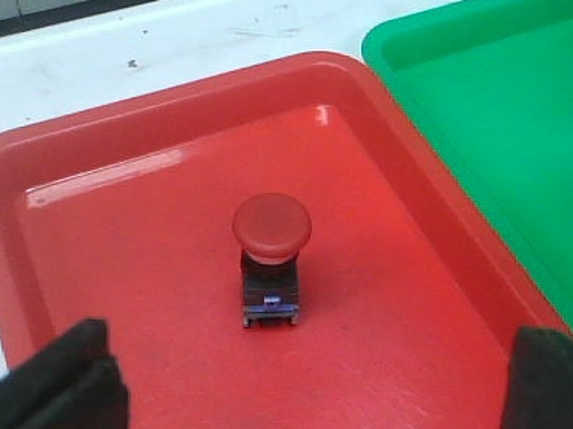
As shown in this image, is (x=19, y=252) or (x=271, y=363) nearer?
(x=271, y=363)

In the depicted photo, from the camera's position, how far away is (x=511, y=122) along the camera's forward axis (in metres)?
0.518

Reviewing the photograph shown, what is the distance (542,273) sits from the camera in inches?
16.28

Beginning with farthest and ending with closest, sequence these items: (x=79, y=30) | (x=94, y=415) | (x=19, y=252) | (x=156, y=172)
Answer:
(x=79, y=30), (x=156, y=172), (x=19, y=252), (x=94, y=415)

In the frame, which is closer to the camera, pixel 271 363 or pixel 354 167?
pixel 271 363

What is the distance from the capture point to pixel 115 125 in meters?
0.465

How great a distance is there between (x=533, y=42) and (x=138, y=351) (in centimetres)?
37.6

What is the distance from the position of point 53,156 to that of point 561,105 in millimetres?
343

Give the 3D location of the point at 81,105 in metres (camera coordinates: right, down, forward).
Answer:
(-0.136, -0.072, 0.510)

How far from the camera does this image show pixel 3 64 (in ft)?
1.743

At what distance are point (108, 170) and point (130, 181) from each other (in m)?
0.016

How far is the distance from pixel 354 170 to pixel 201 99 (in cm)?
10.7

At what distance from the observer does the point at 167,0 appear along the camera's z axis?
1.911 ft

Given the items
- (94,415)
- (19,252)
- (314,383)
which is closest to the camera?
(94,415)

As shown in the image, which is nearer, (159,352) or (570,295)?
(159,352)

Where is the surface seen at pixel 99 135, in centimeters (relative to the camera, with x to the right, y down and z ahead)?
(-11.3, -4.8, 46.4)

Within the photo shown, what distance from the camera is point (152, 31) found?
1.835 ft

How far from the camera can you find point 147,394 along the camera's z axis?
38.5 centimetres

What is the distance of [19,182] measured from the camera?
1.493 feet

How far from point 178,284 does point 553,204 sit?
0.239m

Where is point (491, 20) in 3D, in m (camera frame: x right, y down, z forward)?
(0.154, -0.145, 0.559)

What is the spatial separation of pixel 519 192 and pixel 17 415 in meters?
0.437

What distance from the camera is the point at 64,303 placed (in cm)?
41.6
